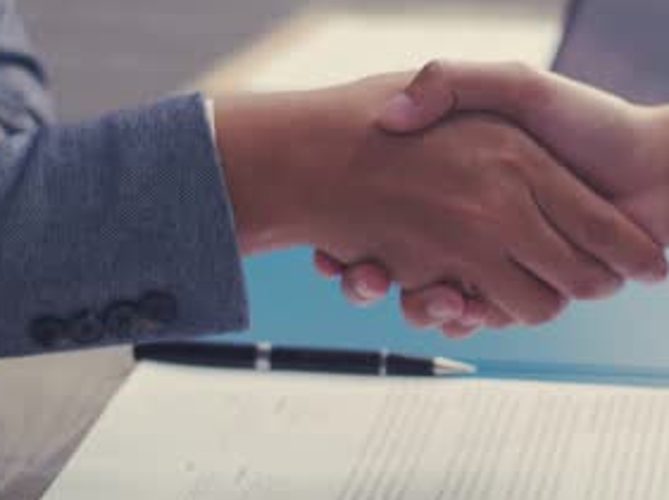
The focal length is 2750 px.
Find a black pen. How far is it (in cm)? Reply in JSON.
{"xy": [301, 358], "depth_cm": 109.6}
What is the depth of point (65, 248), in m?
1.036
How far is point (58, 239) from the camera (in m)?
1.036
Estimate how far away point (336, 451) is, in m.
1.024
